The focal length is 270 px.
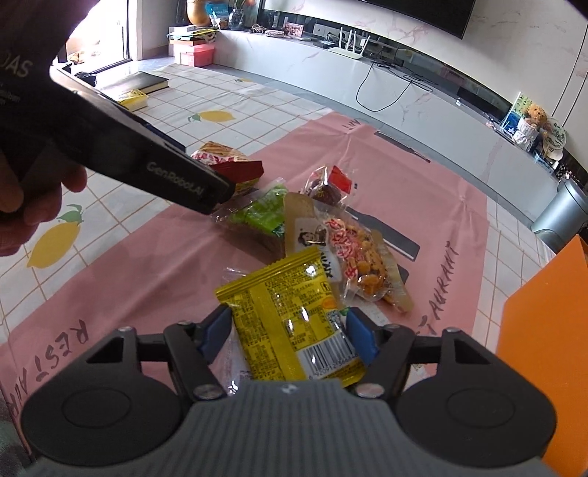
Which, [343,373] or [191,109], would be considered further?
[191,109]

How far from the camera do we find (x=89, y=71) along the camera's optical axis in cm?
163.0

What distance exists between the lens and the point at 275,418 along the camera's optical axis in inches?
1.90

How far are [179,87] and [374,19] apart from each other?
1.554 metres

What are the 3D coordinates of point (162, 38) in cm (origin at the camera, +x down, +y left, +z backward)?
(-197.0, 119.8, -182.7)

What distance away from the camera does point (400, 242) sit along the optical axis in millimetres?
255

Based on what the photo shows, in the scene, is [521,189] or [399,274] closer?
[399,274]

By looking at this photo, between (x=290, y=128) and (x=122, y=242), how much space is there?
0.869 ft

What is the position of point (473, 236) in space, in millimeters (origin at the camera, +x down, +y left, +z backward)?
(-13, -225, -284)

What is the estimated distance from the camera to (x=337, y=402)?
0.052m

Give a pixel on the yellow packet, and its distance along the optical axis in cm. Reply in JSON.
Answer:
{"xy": [290, 312], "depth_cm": 13.1}

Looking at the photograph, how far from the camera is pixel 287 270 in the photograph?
14.2 centimetres

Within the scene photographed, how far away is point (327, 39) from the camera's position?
57.10 inches

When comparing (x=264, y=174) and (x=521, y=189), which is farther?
(x=521, y=189)

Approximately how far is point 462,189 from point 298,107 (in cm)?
29.0

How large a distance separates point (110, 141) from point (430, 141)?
1623 millimetres

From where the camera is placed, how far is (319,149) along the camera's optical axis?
13.08 inches

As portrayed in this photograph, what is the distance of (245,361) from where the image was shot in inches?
4.98

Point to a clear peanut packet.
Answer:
[352,253]
